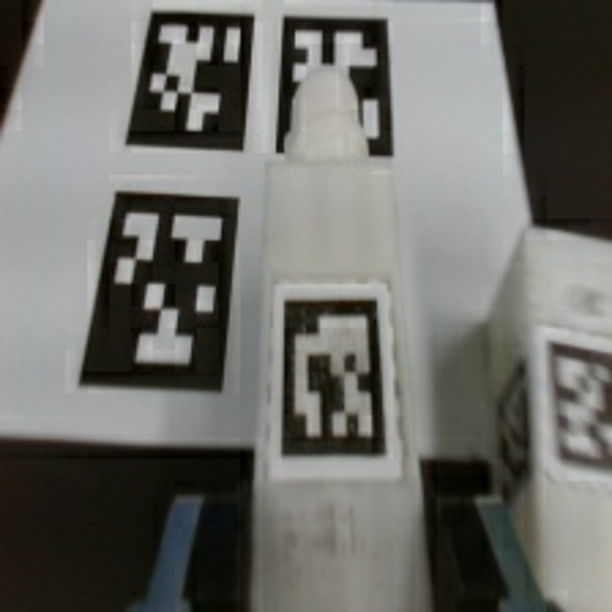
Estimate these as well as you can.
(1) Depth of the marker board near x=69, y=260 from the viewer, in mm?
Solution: 159 mm
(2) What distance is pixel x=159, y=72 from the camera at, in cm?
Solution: 18.9 cm
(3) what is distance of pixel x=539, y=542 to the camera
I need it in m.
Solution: 0.100 m
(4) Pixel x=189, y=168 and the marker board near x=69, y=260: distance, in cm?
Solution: 4.8 cm
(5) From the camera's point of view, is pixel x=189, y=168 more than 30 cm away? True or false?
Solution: false
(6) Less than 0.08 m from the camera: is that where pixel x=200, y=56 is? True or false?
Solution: false
